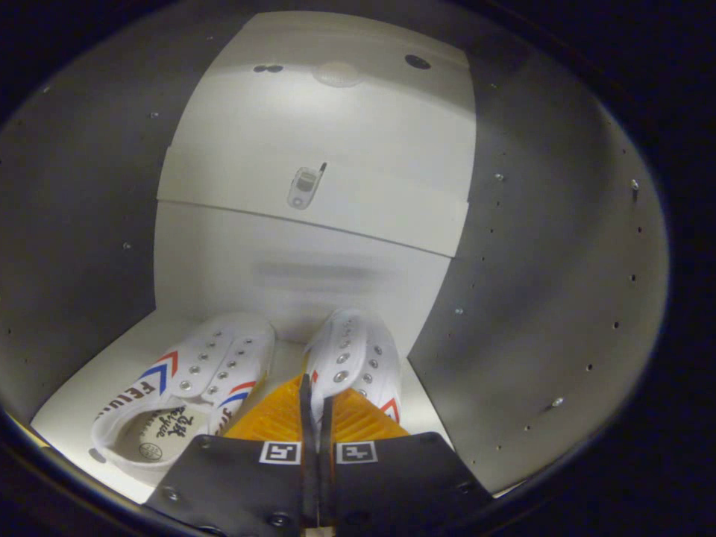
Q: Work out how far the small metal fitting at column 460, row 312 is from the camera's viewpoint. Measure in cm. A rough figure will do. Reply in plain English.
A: The z-distance from the camera to the small metal fitting at column 460, row 312 is 25 cm.
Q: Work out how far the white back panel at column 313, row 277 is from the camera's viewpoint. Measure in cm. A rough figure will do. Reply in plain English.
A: The z-distance from the camera to the white back panel at column 313, row 277 is 27 cm.
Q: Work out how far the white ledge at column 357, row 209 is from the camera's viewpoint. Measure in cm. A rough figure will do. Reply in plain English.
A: The z-distance from the camera to the white ledge at column 357, row 209 is 26 cm.
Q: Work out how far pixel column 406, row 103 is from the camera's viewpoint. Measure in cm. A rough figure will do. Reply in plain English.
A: The z-distance from the camera to pixel column 406, row 103 is 22 cm.
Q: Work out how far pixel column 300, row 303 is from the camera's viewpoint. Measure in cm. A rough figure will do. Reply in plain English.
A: The z-distance from the camera to pixel column 300, row 303 is 28 cm.
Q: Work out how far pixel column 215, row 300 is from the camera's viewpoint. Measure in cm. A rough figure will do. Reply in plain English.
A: The z-distance from the camera to pixel column 215, row 300 is 26 cm.
